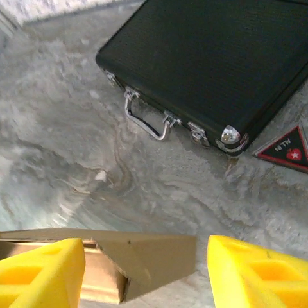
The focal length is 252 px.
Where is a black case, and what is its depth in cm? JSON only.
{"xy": [219, 58], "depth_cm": 31.6}
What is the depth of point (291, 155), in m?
0.286
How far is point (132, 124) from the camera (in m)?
0.415
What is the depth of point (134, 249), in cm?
17.0
